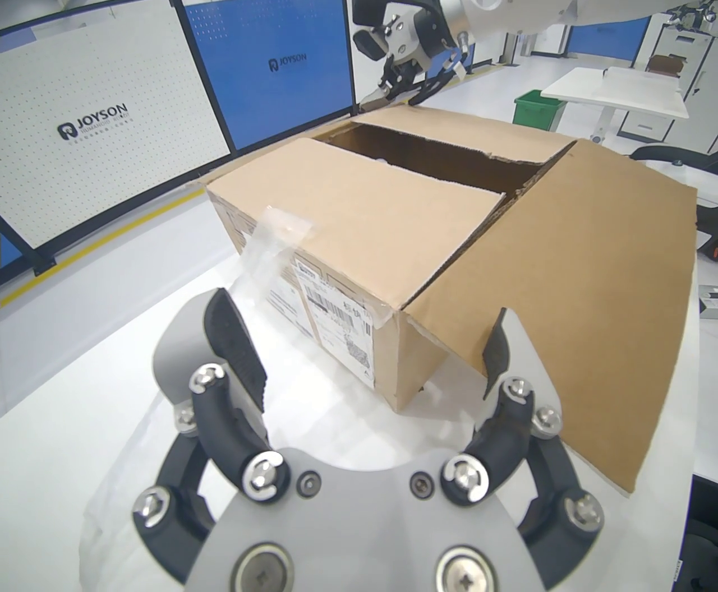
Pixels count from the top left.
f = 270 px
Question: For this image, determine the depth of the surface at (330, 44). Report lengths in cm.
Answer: 233.2 cm

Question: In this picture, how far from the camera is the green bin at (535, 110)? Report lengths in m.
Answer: 1.485 m

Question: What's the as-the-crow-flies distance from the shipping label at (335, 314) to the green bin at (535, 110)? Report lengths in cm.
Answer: 195.7 cm

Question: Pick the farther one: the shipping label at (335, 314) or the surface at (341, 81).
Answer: the surface at (341, 81)

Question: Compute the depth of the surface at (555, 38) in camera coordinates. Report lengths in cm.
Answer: 486.6 cm

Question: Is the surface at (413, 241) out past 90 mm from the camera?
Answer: yes

